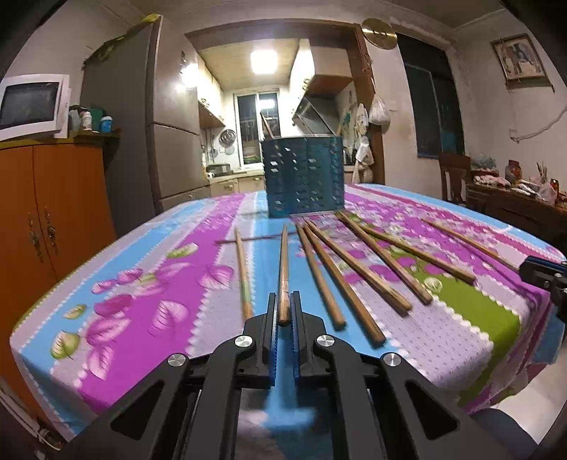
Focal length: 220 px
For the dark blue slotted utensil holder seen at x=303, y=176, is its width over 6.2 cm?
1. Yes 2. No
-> 1
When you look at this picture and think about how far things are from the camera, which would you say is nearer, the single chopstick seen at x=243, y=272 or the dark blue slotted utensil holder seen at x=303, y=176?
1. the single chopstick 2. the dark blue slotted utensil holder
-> 1
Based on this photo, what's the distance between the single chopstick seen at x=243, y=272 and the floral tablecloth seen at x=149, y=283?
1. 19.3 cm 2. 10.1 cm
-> 2
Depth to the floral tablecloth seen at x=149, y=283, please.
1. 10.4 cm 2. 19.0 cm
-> 2
